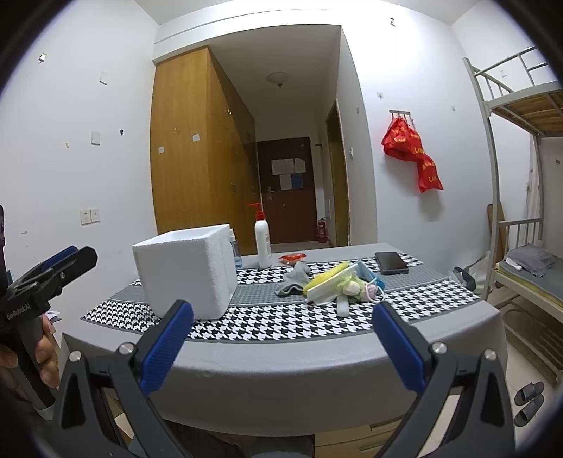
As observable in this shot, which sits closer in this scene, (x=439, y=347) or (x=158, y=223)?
(x=439, y=347)

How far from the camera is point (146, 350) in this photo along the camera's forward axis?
0.215 ft

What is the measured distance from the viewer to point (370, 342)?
0.276 meters

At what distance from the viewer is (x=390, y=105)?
4.311ft

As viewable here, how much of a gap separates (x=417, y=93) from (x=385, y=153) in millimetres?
740

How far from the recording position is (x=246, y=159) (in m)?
3.097

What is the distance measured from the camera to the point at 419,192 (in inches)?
56.83

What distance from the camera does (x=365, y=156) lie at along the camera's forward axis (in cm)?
157.5

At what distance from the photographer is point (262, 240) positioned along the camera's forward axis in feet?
2.133

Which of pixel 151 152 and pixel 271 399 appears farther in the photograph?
pixel 151 152

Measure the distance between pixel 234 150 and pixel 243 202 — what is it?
0.699 m

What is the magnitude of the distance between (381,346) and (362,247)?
0.558 m

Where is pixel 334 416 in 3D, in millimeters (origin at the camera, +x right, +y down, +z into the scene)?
(80, 271, 241)

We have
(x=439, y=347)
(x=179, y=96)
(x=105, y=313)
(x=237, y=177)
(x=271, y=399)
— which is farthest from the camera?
(x=237, y=177)

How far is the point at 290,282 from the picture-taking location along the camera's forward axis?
50.4 cm

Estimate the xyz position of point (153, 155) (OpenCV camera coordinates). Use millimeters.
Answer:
(-1162, -765, 1601)

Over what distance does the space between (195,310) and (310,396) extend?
264 millimetres

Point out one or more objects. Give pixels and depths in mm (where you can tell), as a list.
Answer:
- red packet (294, 258)
- bunk bed (521, 247)
- grey sock (294, 278): 518 mm
- yellow cloth (327, 275): 428 mm
- black phone (391, 262): 551 mm
- face mask (369, 277)
